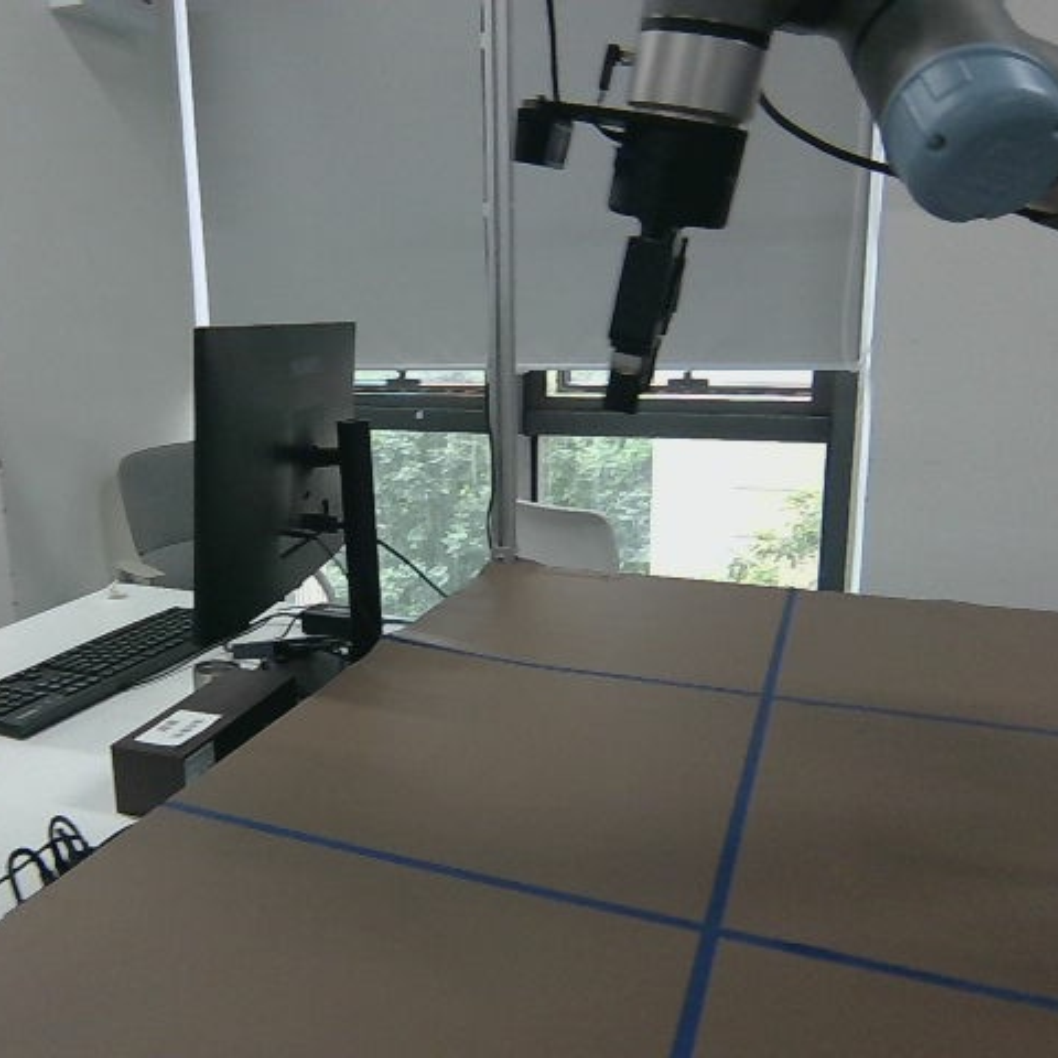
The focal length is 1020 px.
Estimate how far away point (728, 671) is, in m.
1.024
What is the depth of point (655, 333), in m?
0.640
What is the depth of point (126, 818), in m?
0.942
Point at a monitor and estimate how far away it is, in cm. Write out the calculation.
Location: (285, 483)
Opposite edges: (287, 325), (287, 594)
Size in the image = 594 - 325 = 269 px
True size ~ 30.8 cm
Depth = focal length * true size / size in the image = 1020 * 30.8 / 269 = 116.8 cm
